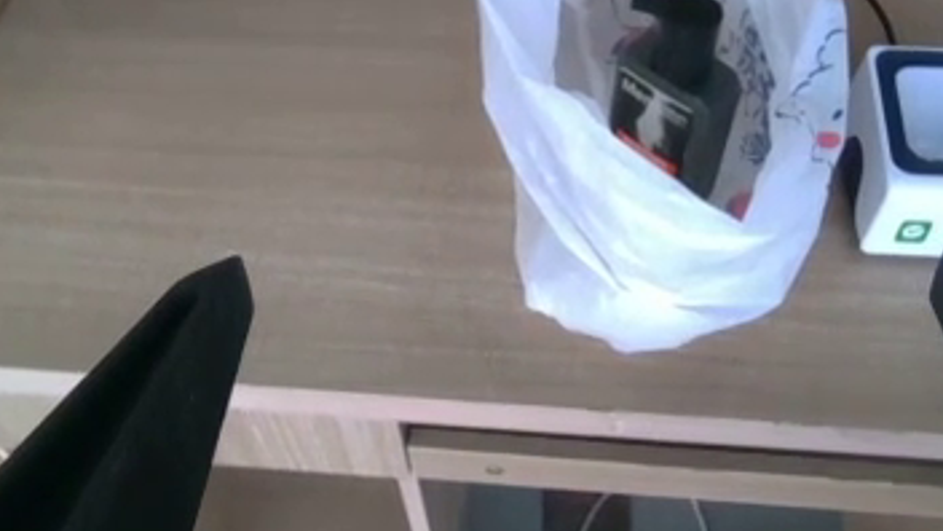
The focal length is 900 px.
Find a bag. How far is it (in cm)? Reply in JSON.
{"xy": [655, 223], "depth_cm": 35.3}
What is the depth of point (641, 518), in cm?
110.9
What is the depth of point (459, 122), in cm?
54.8
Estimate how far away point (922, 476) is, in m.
0.508
